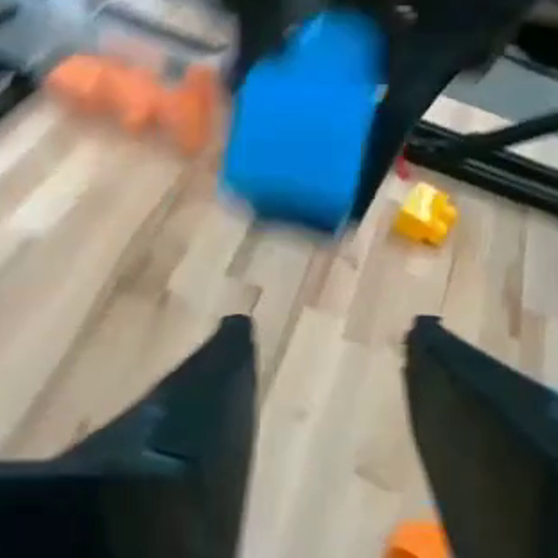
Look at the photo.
> Hooking the yellow plastic block at (427, 216) and towing it leftward across the picture would take it which way, away from the centre or toward the centre?
Toward the centre
> If the yellow plastic block at (427, 216) swapped spots with whatever lies at the centre of the frame, would the yellow plastic block at (427, 216) head right or left?
Left
